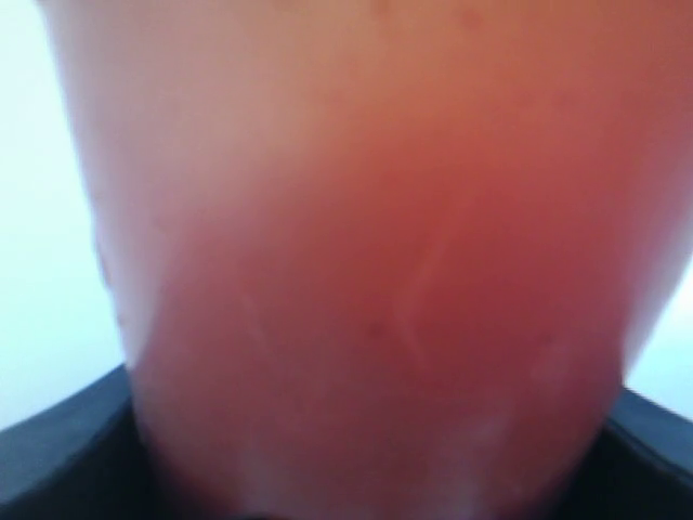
Question: How far apart, point to point, are the surface at (x=17, y=165) and the surface at (x=51, y=186)?
A. 4 cm B. 2 cm
Answer: B

Question: depth from camera for the surface at (x=51, y=186)
A. 20 cm B. 44 cm
Answer: A

Question: Which sits in front relative to the camera, the surface at (x=27, y=60) or the surface at (x=17, y=165)?
A. the surface at (x=27, y=60) B. the surface at (x=17, y=165)
Answer: B

Question: How far into the scene is the surface at (x=53, y=125), counting from the camera?
A. 34 cm B. 22 cm
Answer: B

